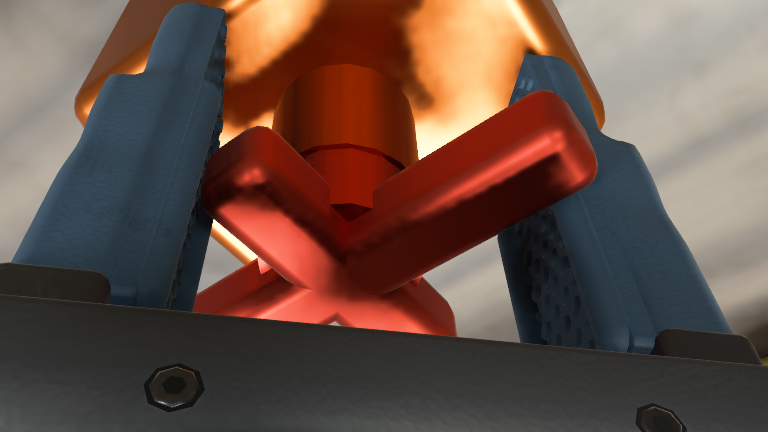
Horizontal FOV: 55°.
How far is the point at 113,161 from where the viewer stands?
0.097 meters

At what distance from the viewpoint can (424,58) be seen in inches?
5.78

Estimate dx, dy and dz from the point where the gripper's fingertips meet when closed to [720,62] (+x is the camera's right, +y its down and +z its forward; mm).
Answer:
(103, -20, 66)

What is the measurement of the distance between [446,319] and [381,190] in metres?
0.030

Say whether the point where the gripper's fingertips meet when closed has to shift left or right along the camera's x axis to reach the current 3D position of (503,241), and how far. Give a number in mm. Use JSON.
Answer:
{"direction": "right", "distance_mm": 26}

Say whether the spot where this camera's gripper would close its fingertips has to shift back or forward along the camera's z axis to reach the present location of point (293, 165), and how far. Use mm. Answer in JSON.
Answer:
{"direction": "back", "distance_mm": 40}

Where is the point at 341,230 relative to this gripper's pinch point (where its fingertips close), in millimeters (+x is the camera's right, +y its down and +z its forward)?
(-3, 28, -37)

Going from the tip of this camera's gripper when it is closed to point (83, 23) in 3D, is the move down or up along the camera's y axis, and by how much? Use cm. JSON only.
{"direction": "up", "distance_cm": 2.8}

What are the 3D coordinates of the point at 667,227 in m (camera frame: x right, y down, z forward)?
(0.042, 0.002, 0.108)

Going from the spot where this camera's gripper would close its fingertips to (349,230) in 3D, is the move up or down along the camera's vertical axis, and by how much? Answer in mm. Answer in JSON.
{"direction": "down", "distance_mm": 28}

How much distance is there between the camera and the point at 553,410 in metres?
0.066

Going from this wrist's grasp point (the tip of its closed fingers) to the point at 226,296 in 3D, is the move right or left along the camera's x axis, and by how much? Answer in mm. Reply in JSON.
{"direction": "left", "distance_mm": 24}

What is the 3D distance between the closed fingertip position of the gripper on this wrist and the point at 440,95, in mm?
15

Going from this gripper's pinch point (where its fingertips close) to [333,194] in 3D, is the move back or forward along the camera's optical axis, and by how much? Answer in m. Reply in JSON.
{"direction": "back", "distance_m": 0.035}

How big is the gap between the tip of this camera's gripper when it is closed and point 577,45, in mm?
88

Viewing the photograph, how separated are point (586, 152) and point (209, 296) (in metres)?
0.069

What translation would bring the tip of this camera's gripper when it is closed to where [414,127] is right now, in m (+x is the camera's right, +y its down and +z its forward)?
(0.010, 0.007, 0.001)

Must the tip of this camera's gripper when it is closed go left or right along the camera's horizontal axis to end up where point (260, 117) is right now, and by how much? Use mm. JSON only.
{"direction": "left", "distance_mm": 23}

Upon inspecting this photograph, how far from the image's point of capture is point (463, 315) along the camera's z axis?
28.6cm

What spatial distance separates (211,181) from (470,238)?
0.040 m
